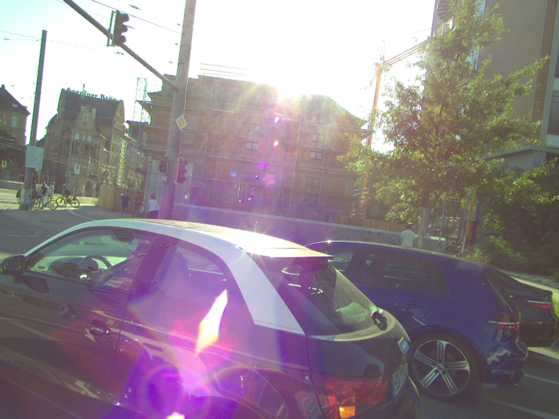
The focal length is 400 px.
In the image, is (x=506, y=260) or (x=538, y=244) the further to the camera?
(x=538, y=244)

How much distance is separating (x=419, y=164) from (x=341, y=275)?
735 cm

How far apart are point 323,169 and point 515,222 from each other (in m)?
16.9

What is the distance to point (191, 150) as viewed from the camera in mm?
37657

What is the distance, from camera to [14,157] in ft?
235

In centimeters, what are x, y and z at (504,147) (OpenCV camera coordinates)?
(529, -140, 1006)

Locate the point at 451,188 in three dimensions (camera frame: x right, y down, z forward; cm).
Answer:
(398, -46, 976)

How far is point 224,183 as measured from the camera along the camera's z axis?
122ft

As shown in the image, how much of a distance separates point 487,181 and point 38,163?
23.7 metres

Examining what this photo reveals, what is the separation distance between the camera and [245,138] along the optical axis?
36.5m

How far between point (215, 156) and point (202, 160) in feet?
7.52

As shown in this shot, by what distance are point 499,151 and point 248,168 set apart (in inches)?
1135

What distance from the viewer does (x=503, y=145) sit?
935 cm

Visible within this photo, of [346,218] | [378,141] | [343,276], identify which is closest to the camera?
[343,276]

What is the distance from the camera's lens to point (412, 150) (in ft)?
30.4

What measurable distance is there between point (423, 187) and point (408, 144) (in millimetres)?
1025

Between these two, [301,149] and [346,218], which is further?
[301,149]

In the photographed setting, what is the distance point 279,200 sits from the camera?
3838 centimetres

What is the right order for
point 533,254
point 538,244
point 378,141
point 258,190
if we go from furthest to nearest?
point 258,190 > point 538,244 > point 533,254 > point 378,141

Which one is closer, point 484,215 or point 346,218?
point 484,215

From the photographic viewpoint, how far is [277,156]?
37476mm

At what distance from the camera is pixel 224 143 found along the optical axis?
3722 cm

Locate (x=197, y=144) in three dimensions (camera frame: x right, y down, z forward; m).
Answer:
(-7.90, -5.97, 37.79)
